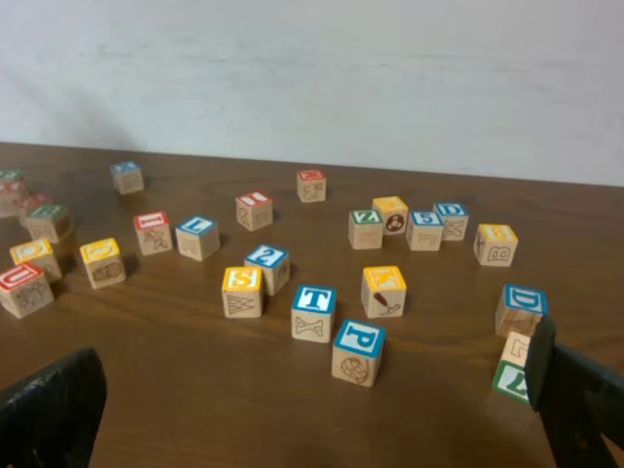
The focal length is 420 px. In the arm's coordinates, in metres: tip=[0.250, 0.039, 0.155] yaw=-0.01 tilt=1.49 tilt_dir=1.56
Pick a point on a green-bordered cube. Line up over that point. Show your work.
Green-bordered cube: at (364, 219)
Going straight down, the gripper lands: below the image
Offset right in the image: about 0.049 m
Offset up in the image: about 0.310 m
Image right, in the arm's axes = (cos(yaw), sin(yaw)) = (cos(-0.01), sin(-0.01)) = (1.000, -0.010)
Image up, in the arm's axes = (-sin(yaw), cos(yaw)) = (0.010, 1.000)
Move = offset right * image right + offset up * image up = 0.049 * (1.000, -0.010) + 0.310 * (0.010, 1.000) = (0.052, 0.310) m
Target = tip + move = (0.250, 0.039) + (0.052, 0.310) = (0.302, 0.349) m
Distance to move = sqrt(0.052^2 + 0.310^2) = 0.314 m
Lined up already (within 0.02 m)? 0.314 >= 0.02, so no
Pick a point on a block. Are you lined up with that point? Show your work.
Block: at (359, 342)
Going straight down, the gripper lands: below the image
Offset right in the image: about 0.030 m
Offset up in the image: about 0.144 m
Image right, in the arm's axes = (cos(yaw), sin(yaw)) = (cos(-0.01), sin(-0.01)) = (1.000, -0.010)
Image up, in the arm's axes = (-sin(yaw), cos(yaw)) = (0.010, 1.000)
Move = offset right * image right + offset up * image up = 0.030 * (1.000, -0.010) + 0.144 * (0.010, 1.000) = (0.031, 0.144) m
Target = tip + move = (0.250, 0.039) + (0.031, 0.144) = (0.281, 0.183) m
Distance to move = sqrt(0.031^2 + 0.144^2) = 0.147 m
Lined up (within 0.02 m)? 0.147 >= 0.02, so no
